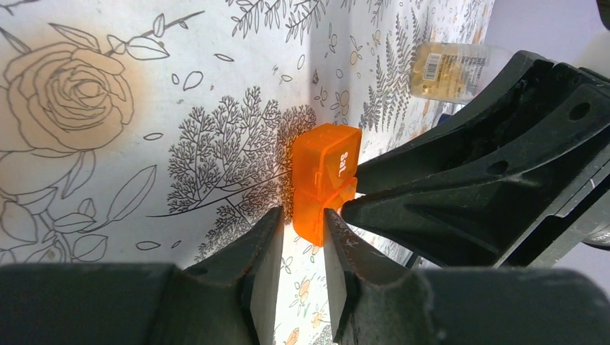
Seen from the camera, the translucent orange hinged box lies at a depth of 0.141 m.
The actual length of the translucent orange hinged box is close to 0.064 m.
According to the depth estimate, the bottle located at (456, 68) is 0.259 m from the camera.
